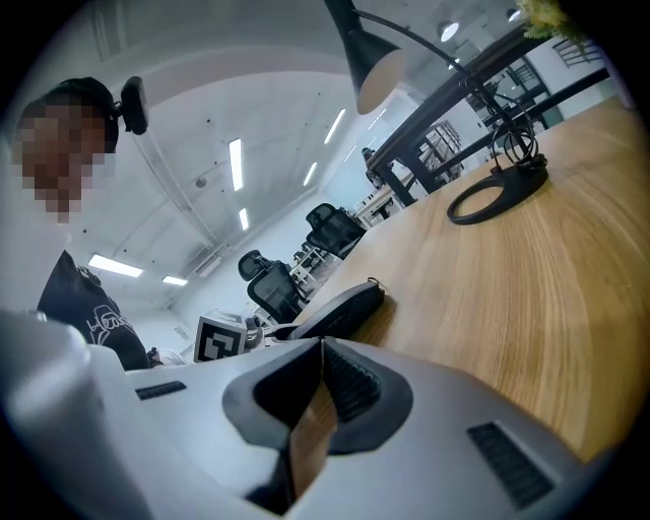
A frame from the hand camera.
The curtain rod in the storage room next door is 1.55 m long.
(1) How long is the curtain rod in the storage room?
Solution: The curtain rod is 1.55 m long.
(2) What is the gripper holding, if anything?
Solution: Nothing
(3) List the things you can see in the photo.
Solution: Wooden table, lamp, coiled cable, long black object, office chairs, black-and-white marker, person, ceiling lights, gripper
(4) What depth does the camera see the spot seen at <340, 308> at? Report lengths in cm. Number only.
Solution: 22.0
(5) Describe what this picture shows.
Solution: A wide, tilted view from a gripper shows a wooden table with a lamp and a long black object on it, with a person in a dark top and cap to the left and office chairs in a white room behind.
